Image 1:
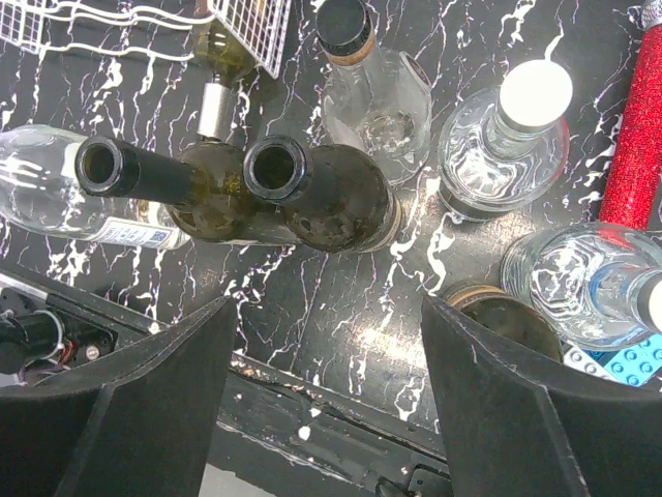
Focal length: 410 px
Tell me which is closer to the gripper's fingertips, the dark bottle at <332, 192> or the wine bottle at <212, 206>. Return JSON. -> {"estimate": "dark bottle"}
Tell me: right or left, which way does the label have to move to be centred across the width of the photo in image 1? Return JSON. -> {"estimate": "right"}
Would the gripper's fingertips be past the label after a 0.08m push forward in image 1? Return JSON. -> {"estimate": false}
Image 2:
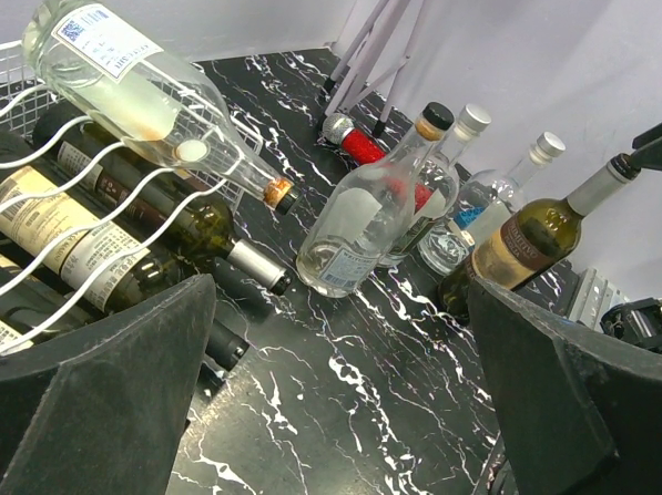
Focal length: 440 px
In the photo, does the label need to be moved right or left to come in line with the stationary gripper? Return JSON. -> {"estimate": "right"}
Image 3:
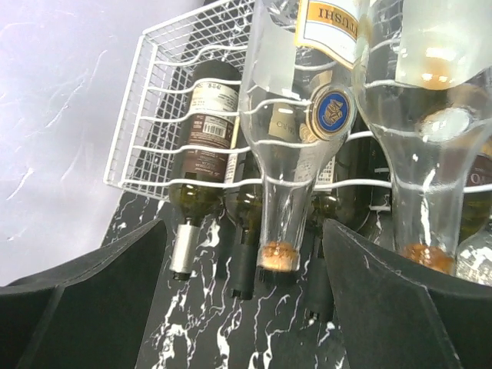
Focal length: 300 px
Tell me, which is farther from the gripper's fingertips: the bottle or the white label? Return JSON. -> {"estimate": "bottle"}
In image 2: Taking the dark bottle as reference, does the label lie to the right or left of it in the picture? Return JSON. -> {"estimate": "left"}
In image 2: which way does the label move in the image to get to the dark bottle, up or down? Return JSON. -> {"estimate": "down"}
